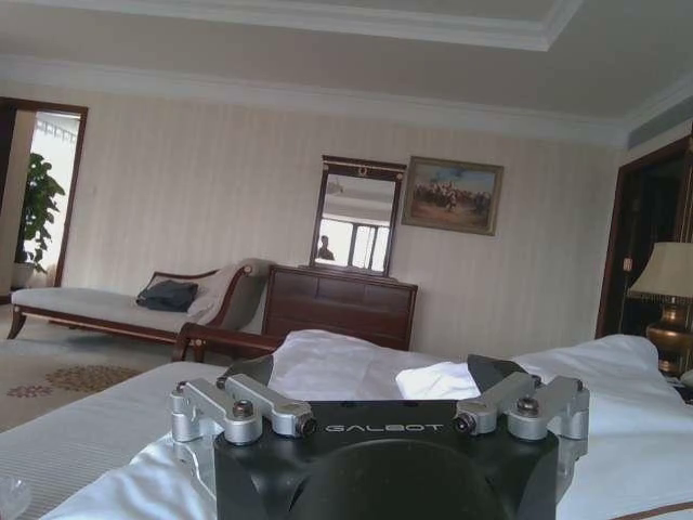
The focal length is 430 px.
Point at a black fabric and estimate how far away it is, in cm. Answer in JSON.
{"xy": [169, 295], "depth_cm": 333.9}
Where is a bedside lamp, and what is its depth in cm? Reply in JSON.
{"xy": [665, 282], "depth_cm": 225.2}
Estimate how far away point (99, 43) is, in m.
3.532
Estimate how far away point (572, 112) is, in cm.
354.1
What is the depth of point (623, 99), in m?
3.221
